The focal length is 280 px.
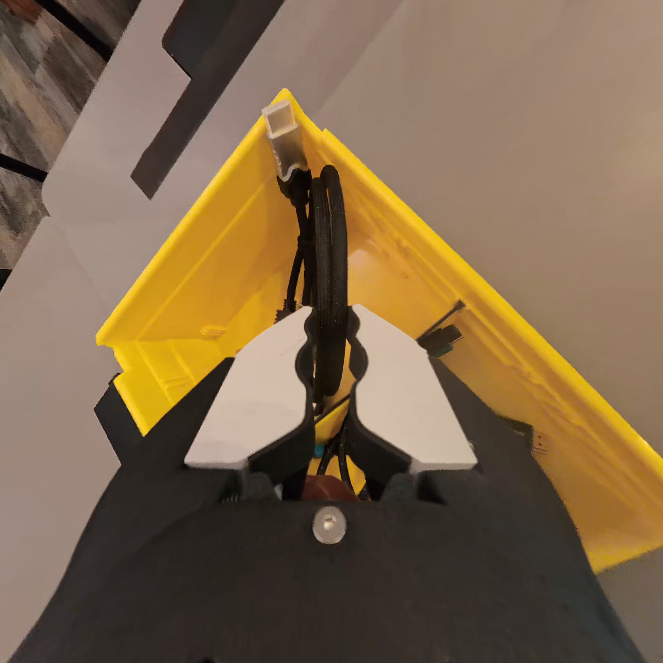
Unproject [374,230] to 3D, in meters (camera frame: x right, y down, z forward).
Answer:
(0.031, -0.072, 0.197)

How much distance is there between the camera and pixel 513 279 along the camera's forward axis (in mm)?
200

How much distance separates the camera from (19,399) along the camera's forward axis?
43.2 cm

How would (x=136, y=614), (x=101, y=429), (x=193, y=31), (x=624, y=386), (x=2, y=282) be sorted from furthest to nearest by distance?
(x=2, y=282) > (x=101, y=429) > (x=193, y=31) > (x=624, y=386) > (x=136, y=614)

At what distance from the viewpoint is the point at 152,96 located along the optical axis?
322 millimetres

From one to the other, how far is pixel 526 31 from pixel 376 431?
296mm

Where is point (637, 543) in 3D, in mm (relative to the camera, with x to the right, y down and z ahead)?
(153, 106, 139)

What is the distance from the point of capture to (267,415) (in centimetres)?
7.3

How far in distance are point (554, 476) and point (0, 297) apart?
0.757 m

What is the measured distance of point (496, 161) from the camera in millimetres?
203

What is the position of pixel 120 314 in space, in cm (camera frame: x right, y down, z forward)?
(-14.7, -1.2, 19.4)

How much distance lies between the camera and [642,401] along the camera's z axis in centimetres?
17.6

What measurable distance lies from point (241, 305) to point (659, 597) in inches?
14.26

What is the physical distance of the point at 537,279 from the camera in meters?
0.195

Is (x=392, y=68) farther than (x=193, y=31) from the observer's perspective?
No

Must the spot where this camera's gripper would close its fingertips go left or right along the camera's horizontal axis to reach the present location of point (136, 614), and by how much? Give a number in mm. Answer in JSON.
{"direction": "left", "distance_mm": 28}

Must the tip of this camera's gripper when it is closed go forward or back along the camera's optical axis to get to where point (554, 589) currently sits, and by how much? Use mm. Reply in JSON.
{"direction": "back", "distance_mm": 99}

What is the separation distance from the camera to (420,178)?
0.222 meters

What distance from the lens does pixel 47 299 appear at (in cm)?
40.5

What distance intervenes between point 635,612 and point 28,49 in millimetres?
2995

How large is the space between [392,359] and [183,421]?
0.064 metres

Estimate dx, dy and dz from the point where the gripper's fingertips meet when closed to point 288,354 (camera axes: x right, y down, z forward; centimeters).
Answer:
(-1.5, 1.8, -4.8)

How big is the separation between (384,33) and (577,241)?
227mm

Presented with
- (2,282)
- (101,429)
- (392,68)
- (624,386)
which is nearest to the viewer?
(624,386)

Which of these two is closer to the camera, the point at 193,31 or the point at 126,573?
the point at 126,573

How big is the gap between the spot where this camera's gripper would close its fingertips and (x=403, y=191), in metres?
0.145

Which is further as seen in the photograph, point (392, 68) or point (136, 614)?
point (392, 68)
